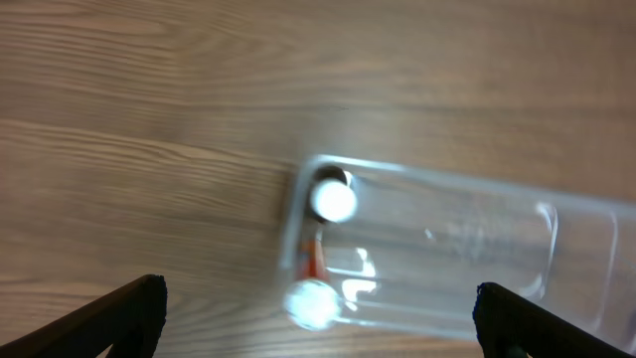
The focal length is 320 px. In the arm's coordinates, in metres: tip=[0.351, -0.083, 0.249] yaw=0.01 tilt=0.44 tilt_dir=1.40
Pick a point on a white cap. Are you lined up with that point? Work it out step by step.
White cap: at (334, 200)
Where the gripper would land: (298, 206)
Error right in the picture ≈ 0.024 m
Error up in the picture ≈ 0.016 m
Picture right, in the arm's axes = (cos(yaw), sin(yaw)) = (cos(0.01), sin(0.01)) = (1.000, 0.010)
Picture up, in the arm's axes = (-sin(yaw), cos(yaw)) = (-0.010, 1.000)
Move = error right · picture right + error up · picture up = 0.024 · (1.000, 0.010) + 0.016 · (-0.010, 1.000) = (0.024, 0.016) m
Goal = tip + move = (0.351, -0.083) + (0.024, 0.016) = (0.375, -0.067) m
Length of the move = √(0.024² + 0.016²) = 0.029 m
Lined up (within 0.02 m)? 0.029 ≥ 0.02, so no
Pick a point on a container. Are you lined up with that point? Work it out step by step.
Container: at (433, 233)
Where the gripper would land: (298, 206)
Error right in the picture ≈ 0.152 m
Error up in the picture ≈ -0.031 m
Picture right, in the arm's axes = (cos(yaw), sin(yaw)) = (cos(0.01), sin(0.01)) = (1.000, 0.010)
Picture up, in the arm's axes = (-sin(yaw), cos(yaw)) = (-0.010, 1.000)
Move = error right · picture right + error up · picture up = 0.152 · (1.000, 0.010) + (-0.031) · (-0.010, 1.000) = (0.152, -0.029) m
Goal = tip + move = (0.351, -0.083) + (0.152, -0.029) = (0.503, -0.112) m
Length of the move = √(0.152² + (-0.029)²) = 0.155 m
Lined up (within 0.02 m)? 0.155 ≥ 0.02, so no
